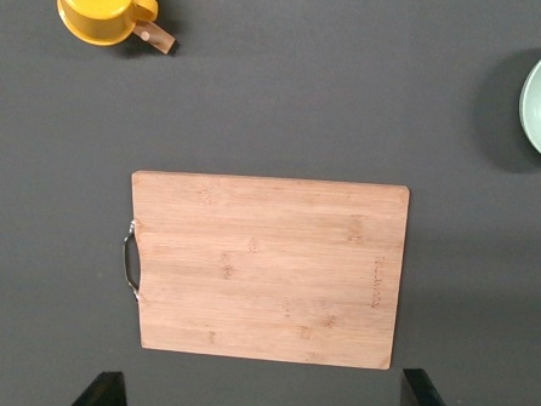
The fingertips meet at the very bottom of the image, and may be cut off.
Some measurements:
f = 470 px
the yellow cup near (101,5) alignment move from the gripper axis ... left 16.9 centimeters, up 23.9 centimeters
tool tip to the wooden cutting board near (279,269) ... 41.5 centimeters
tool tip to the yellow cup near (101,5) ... 41.1 centimeters
